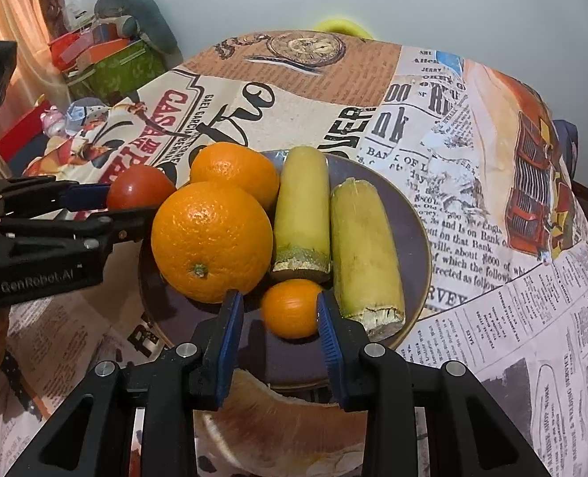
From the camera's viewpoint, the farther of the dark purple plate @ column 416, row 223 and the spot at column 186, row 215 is the dark purple plate @ column 416, row 223.
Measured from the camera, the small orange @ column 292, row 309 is twelve centimetres away.
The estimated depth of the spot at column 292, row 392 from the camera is twelve centimetres.
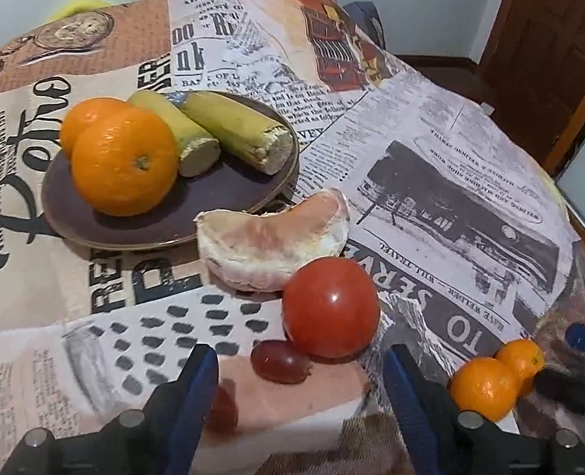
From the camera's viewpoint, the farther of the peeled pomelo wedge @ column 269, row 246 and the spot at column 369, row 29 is the spot at column 369, row 29.
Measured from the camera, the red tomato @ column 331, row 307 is fourteen centimetres away.
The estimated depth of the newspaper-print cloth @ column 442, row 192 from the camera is twenty-five centimetres.
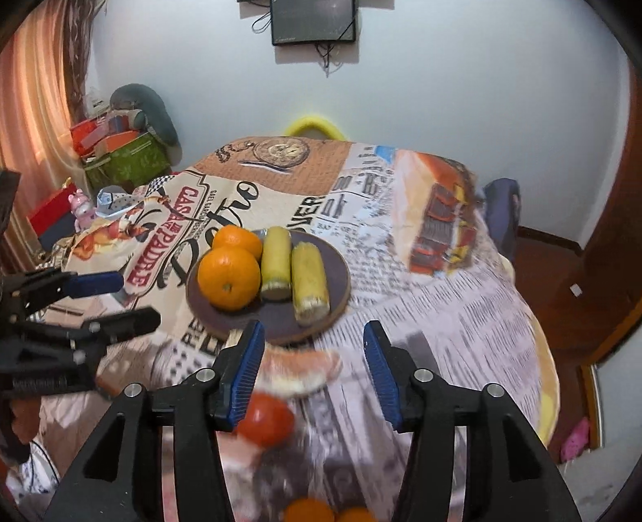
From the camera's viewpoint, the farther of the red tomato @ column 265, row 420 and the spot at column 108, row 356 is the spot at column 108, row 356.
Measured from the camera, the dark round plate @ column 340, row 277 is twenty-nine centimetres away.
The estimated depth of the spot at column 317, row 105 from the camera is one hundred eleven centimetres.
